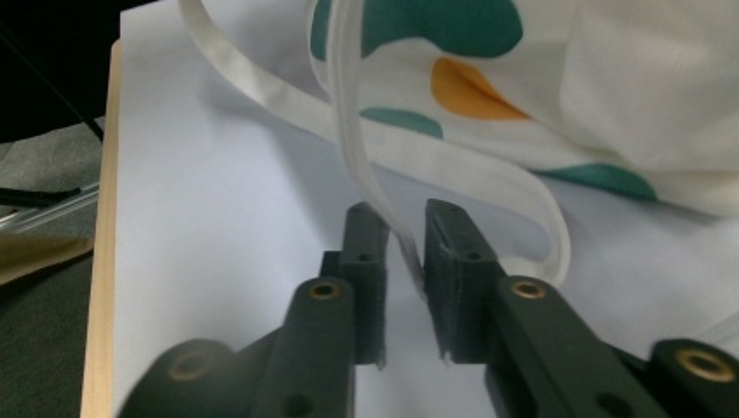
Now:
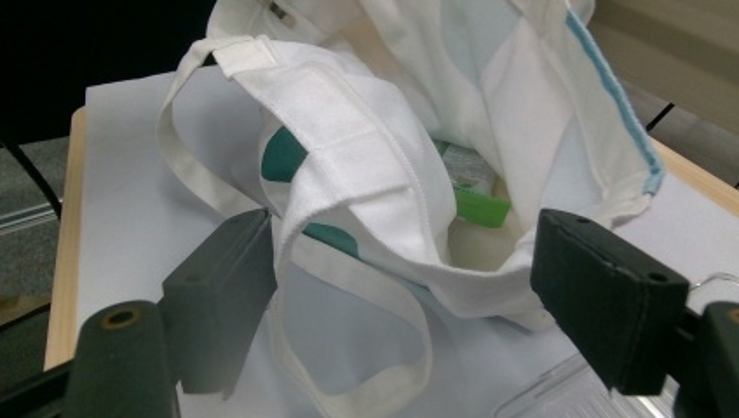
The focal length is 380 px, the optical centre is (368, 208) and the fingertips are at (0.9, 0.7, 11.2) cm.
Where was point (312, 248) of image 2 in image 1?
[383, 136]
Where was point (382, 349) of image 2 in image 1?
[490, 241]
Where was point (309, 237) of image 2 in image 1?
[379, 123]
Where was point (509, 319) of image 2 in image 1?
[679, 204]
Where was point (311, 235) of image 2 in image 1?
[381, 120]
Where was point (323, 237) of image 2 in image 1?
[397, 120]
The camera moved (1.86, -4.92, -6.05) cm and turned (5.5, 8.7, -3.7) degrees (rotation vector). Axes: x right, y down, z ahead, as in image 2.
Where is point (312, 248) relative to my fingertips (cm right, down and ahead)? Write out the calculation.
In image 1: (383, 136)
Lens distortion: small
Corrected for the turn = (383, 136) rotated by (-5.5, -8.7, 3.7) degrees = (329, 172)
Disparity in y = 172 − 248 = -76 px
Pixels from centre = 172 − 208 = -36 px
Depth = (focal length × move down − pixels from centre × move ahead) / disparity = (380 × (-4.92) − (-36) × (-6.05)) / (-76) = (-1869.6 − 217.8) / (-76) = -2087.4 / (-76) = 27.5 cm
Right of the camera = (x − centre x) × depth / focal length = (312 − 368) × 27.5 / 380 = -4.1 cm
Down from the camera = (y − centre y) × depth / focal length = (248 − 208) × 27.5 / 380 = 2.9 cm
Offset = (right, down, depth) − fingertips = (-4.1, 2.9, 27.5) − (0.9, 0.7, 11.2) = (-5.0, 2.2, 16.3) cm
Between the fingers? no
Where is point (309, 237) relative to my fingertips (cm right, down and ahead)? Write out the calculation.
In image 1: (379, 123)
Lens distortion: small
Corrected for the turn = (379, 123) rotated by (-5.5, -8.7, 3.7) degrees = (326, 159)
Disparity in y = 159 − 237 = -78 px
Pixels from centre = 159 − 208 = -49 px
Depth = (focal length × move down − pixels from centre × move ahead) / disparity = (380 × (-4.92) − (-49) × (-6.05)) / (-78) = (-1869.6 − 296.45) / (-78) = -2166.05 / (-78) = 27.8 cm
Right of the camera = (x − centre x) × depth / focal length = (309 − 368) × 27.8 / 380 = -4.3 cm
Down from the camera = (y − centre y) × depth / focal length = (237 − 208) × 27.8 / 380 = 2.1 cm
Offset = (right, down, depth) − fingertips = (-4.3, 2.1, 27.8) − (0.9, 0.7, 11.2) = (-5.2, 1.4, 16.6) cm
Between the fingers? no
